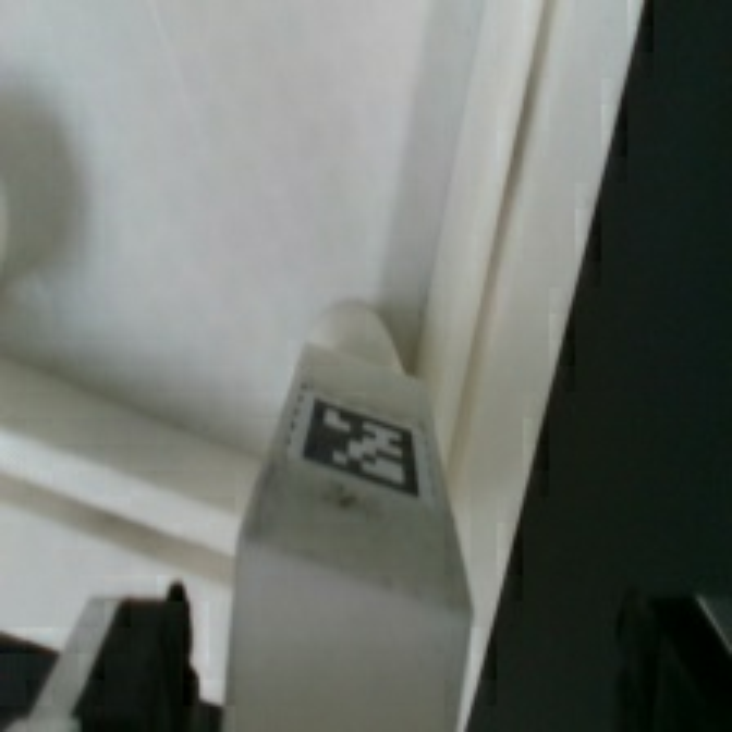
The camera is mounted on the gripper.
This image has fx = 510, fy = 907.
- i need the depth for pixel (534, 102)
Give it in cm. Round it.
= 13
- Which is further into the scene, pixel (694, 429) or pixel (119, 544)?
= pixel (694, 429)
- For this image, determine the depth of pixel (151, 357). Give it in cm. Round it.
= 15
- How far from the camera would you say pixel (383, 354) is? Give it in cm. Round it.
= 15
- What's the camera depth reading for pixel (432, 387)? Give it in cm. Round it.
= 15
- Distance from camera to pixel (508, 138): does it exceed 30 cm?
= no
